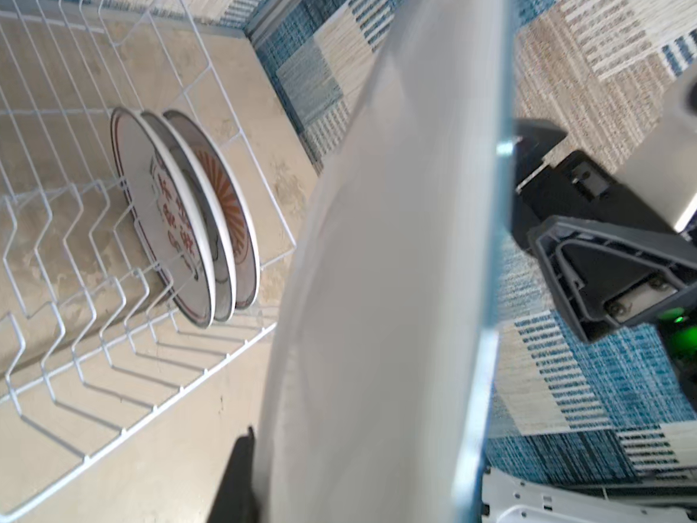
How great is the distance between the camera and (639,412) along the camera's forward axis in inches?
29.18

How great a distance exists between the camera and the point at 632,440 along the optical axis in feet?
2.509

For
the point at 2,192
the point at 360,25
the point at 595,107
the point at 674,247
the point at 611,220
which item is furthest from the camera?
the point at 360,25

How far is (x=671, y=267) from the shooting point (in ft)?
0.733

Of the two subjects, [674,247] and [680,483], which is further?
[680,483]

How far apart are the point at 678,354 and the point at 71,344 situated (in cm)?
48.0

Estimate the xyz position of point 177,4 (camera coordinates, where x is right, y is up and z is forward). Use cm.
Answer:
(-28.1, 39.6, 59.1)

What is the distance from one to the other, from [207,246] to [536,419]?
751 mm

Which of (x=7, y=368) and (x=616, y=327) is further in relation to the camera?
(x=7, y=368)

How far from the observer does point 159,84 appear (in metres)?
0.516

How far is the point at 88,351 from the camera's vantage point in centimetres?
34.0

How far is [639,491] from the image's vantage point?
78.4 cm

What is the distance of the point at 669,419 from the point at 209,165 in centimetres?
79.3

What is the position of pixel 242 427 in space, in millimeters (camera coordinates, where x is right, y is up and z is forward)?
(-125, -178, 456)

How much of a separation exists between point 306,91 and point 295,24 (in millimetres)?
121

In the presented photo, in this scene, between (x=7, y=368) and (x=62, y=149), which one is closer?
(x=7, y=368)

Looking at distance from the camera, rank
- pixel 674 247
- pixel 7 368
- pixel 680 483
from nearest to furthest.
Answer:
pixel 674 247, pixel 7 368, pixel 680 483

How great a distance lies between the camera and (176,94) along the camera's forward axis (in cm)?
53.5

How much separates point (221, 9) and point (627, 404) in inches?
36.74

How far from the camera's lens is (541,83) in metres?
0.633

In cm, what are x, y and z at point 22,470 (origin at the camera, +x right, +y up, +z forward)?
(-25.0, -15.0, 27.7)

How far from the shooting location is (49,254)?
33.6 centimetres

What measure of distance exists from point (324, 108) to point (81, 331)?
0.606 meters
